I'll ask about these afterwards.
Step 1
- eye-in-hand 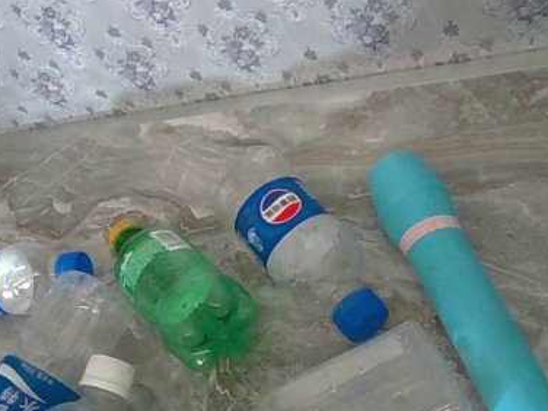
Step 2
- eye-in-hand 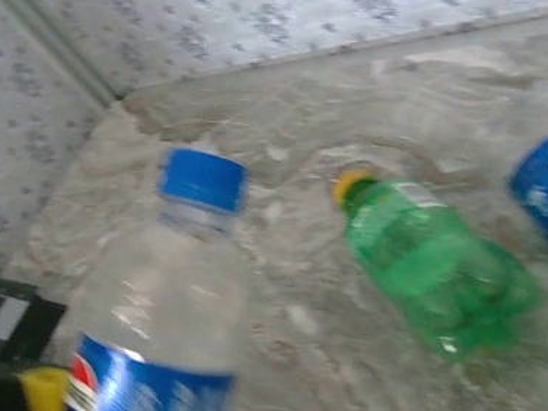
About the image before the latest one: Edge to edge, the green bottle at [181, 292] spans 0.055 m.
